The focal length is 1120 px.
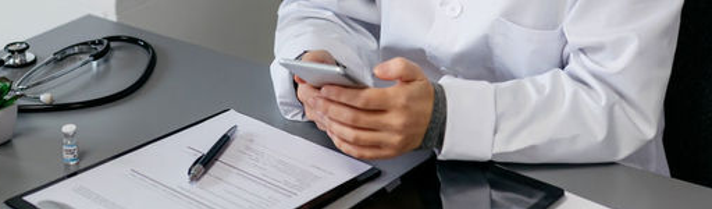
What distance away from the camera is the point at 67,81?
134 cm

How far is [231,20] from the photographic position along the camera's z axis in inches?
90.9

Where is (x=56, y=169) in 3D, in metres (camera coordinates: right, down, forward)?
(-0.30, 0.07, 1.13)

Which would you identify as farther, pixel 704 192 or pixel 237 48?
pixel 237 48

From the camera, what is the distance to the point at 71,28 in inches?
59.4

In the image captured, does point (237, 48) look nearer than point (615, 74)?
No

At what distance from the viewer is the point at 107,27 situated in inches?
59.6

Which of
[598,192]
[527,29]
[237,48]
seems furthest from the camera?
[237,48]

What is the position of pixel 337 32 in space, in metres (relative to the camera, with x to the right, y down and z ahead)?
(-0.02, -0.09, 1.40)

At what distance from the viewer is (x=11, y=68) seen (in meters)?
1.36

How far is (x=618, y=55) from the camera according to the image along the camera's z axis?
1.22 metres

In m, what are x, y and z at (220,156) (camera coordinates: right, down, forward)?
(-0.14, 0.05, 1.16)

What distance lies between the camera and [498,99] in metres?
1.17

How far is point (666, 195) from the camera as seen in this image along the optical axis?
1.11 meters

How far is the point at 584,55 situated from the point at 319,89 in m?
0.30

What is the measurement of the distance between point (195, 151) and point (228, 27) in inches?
45.7

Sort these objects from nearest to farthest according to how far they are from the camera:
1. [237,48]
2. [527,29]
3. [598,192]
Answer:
[598,192] → [527,29] → [237,48]

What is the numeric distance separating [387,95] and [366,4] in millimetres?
358

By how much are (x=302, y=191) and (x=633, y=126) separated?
0.37 meters

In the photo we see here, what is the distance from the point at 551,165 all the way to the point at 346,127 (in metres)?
0.22

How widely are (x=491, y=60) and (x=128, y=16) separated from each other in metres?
0.86

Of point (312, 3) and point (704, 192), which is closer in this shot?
point (704, 192)

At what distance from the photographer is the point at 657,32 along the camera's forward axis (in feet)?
4.00
